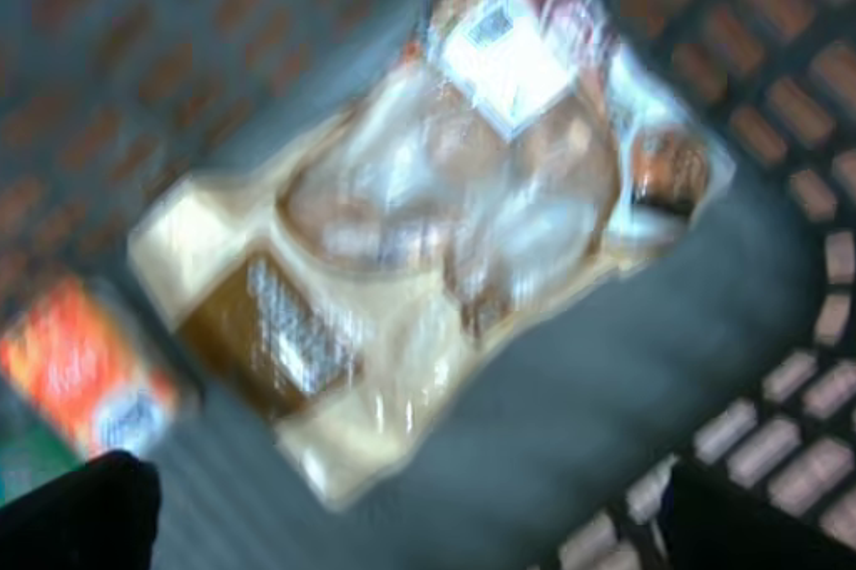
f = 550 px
If a banner gradually covered the image from the top down, which of the barcode seen at <490, 30> or the packet seen at <74, 358> would be hidden first?
the barcode
With a barrier placed midway between the barcode seen at <490, 30> and the packet seen at <74, 358>, which side of it in the image, left or right, would the arm reach to grab the barcode seen at <490, 30>?
right
Cropping away the upper part of the picture bit by bit, which of the barcode seen at <490, 30> or the packet seen at <74, 358> is the last to remain?
the packet
If the aim is to nudge the barcode seen at <490, 30> so it ends up further from the packet seen at <74, 358>, should the gripper contact the barcode seen at <490, 30> on its right or left side from the camera's perspective?
left
